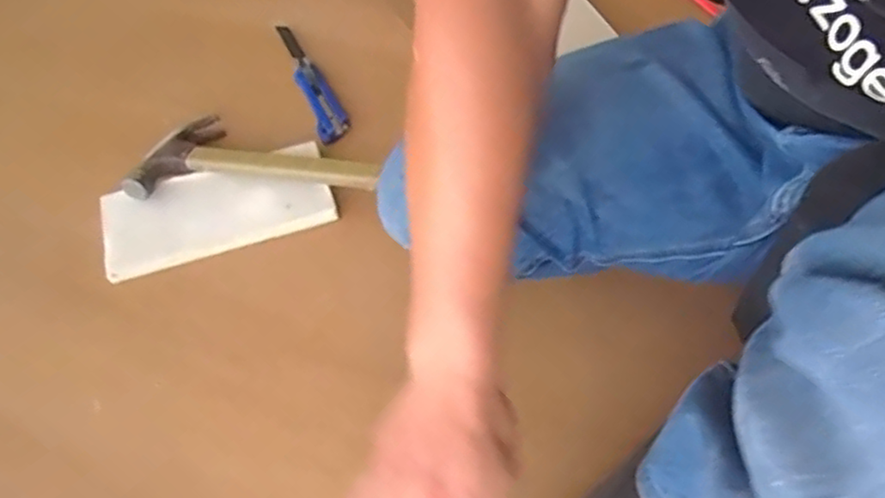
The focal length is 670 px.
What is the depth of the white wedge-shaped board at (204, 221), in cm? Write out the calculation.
Endpoints: (103, 252), (331, 187)
True span ~ 24.0 cm
Apparent span = sqrt((331 - 103)**2 + (252 - 187)**2) = 237 px
Distance from the camera = focal length * true span / apparent span = 670 * 24.0 / 237 = 67.8 cm
